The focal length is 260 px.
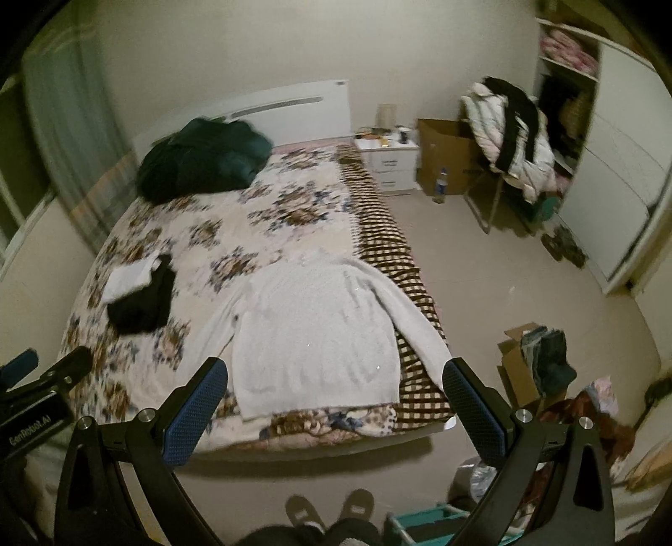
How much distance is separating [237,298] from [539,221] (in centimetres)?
237.5

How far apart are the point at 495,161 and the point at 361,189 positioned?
97.1 cm

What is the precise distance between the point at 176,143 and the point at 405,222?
1699 millimetres

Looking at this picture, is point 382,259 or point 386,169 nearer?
point 382,259

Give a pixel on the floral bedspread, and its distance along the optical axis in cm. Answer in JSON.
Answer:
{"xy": [235, 235], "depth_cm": 108.9}

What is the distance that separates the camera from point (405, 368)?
69.2 centimetres

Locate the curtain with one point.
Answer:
[71,113]

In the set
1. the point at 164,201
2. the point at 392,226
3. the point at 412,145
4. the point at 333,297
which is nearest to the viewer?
the point at 333,297

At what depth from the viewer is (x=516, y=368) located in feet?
3.155

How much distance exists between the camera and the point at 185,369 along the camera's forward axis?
0.712m

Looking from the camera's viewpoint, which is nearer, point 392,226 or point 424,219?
point 392,226

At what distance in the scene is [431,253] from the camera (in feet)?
5.311

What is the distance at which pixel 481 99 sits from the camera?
1.239m

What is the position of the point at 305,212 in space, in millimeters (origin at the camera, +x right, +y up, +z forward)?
(-128, 330, 1146)

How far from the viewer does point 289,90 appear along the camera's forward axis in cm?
148.3

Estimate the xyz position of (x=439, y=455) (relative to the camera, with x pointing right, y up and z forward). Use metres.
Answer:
(0.453, -0.735, 0.866)

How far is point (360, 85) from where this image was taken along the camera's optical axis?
1.554m

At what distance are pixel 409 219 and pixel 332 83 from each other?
3.963 ft

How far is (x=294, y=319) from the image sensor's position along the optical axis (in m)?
0.785
